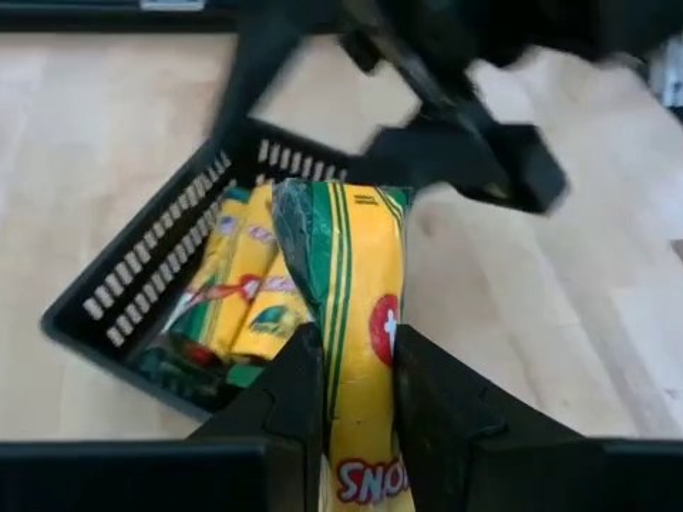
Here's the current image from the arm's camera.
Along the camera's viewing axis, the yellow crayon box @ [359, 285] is 9.2 centimeters out.
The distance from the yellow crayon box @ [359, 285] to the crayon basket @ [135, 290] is 15.0 centimeters.
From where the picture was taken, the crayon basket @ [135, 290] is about 20.6 centimeters away.
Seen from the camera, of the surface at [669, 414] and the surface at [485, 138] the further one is the surface at [669, 414].
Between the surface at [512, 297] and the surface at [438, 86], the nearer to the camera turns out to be the surface at [438, 86].
